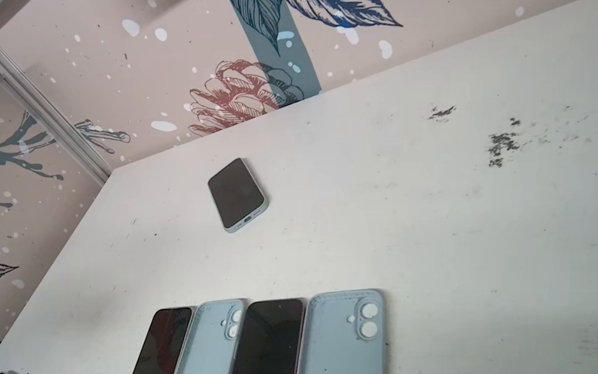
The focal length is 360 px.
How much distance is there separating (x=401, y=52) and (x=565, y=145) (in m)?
0.29

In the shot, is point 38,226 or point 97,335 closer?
point 97,335

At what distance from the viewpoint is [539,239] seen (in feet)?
1.10

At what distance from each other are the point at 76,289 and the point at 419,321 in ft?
1.90

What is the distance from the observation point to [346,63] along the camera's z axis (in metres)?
0.64

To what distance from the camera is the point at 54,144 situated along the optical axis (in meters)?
0.83

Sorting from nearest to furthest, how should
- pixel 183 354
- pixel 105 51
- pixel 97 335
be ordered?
pixel 183 354, pixel 97 335, pixel 105 51

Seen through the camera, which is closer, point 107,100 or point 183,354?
point 183,354

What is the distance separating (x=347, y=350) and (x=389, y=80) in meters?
0.40

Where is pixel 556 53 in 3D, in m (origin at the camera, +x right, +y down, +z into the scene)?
(0.278, -0.135, 0.483)

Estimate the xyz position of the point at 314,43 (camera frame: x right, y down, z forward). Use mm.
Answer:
(19, -217, 631)

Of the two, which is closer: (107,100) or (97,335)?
(97,335)

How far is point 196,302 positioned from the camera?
443 millimetres

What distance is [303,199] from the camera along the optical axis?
493 millimetres

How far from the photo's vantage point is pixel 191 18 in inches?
24.99

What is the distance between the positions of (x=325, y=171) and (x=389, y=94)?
0.15 meters

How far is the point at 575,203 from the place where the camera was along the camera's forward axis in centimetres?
34.7

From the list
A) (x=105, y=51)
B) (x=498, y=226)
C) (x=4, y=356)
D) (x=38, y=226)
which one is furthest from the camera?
(x=38, y=226)

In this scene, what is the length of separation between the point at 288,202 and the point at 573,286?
297 millimetres

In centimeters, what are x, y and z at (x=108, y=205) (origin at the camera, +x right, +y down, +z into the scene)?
(-44.3, 3.8, 76.7)

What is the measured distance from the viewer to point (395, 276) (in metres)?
0.36

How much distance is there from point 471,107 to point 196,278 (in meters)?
0.40

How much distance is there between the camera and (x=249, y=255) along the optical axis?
0.46 m
